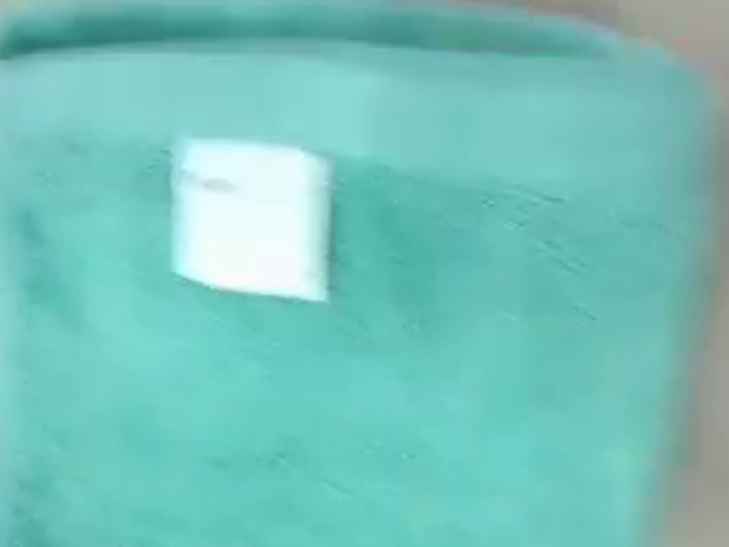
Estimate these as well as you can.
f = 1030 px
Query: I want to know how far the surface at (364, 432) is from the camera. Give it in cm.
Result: 21.7
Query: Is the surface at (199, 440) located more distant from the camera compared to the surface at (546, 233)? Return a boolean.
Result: True
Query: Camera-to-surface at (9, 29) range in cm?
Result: 22.6
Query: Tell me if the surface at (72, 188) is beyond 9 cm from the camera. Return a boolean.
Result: True
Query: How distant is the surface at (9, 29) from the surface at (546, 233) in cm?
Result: 13.1
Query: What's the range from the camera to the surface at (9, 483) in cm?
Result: 24.3
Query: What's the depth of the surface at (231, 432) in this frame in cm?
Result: 22.9
